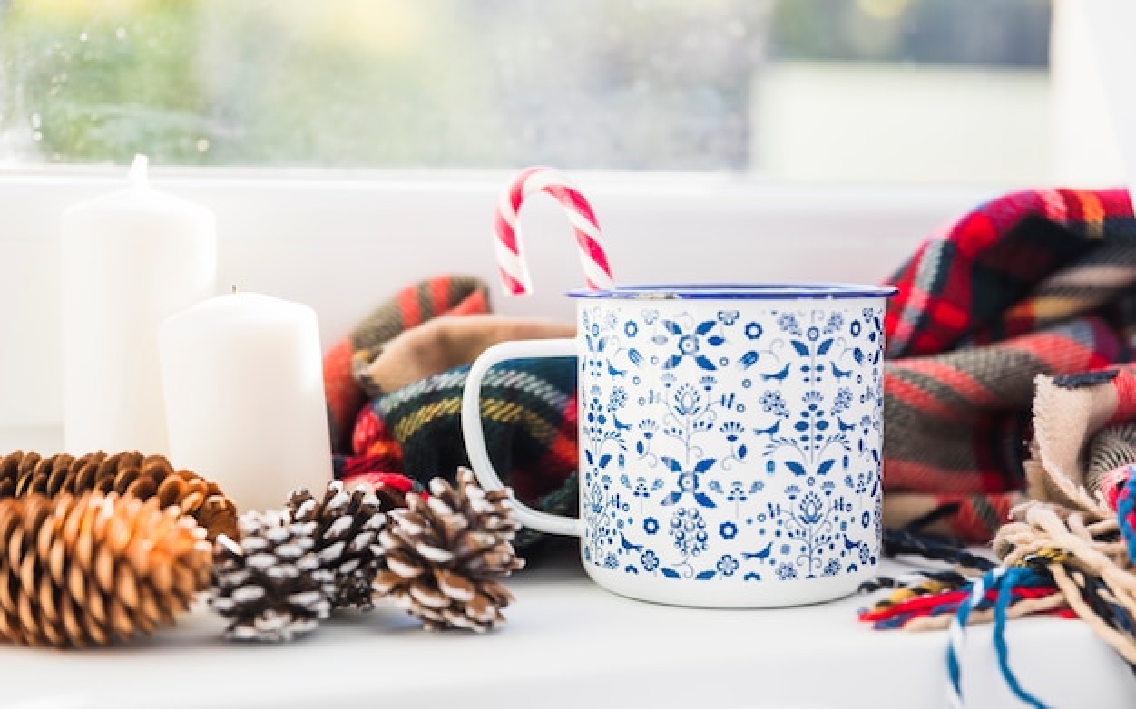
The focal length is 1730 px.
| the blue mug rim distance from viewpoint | 0.454 m. |
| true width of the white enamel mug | 0.086 m. |
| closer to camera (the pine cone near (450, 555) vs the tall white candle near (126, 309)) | The pine cone. |
